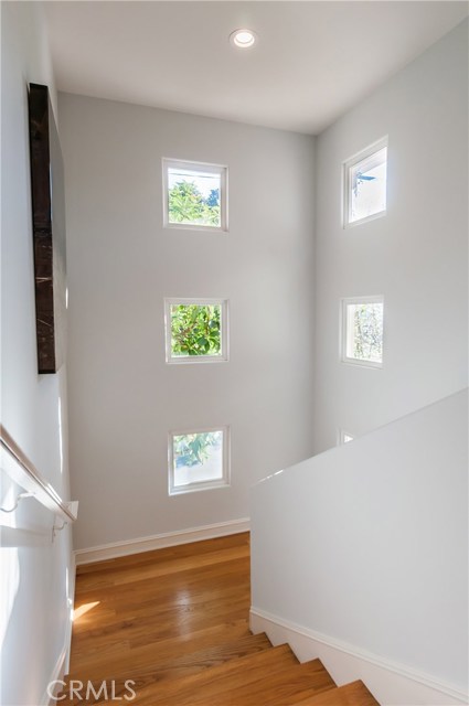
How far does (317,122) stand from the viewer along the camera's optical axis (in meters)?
3.66

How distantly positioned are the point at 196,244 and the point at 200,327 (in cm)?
77

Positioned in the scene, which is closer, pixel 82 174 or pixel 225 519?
pixel 82 174

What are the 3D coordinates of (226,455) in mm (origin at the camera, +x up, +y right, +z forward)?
(-1026, -78, 3904)

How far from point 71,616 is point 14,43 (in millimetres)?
3200

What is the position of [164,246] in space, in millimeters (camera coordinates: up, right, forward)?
(954, -623, 3480)

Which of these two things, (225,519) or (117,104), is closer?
(117,104)

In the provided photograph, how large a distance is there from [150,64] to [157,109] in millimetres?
611

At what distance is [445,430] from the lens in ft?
3.87

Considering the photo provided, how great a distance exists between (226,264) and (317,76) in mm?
1613

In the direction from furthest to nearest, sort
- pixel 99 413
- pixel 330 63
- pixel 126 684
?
pixel 99 413
pixel 330 63
pixel 126 684

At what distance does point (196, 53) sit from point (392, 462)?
2.84 meters

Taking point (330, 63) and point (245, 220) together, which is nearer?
point (330, 63)

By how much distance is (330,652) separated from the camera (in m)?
1.79

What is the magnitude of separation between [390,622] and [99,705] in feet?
4.84

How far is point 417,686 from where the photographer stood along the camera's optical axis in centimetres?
132

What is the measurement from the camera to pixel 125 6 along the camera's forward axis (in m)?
2.24

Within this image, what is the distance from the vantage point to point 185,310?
144 inches

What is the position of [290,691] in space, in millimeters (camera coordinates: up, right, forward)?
(-1554, 259, 1785)

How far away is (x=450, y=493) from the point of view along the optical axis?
3.87 ft

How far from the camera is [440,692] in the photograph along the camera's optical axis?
4.06 ft

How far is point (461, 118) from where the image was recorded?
2.42 meters

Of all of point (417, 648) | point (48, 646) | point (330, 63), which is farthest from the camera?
point (330, 63)
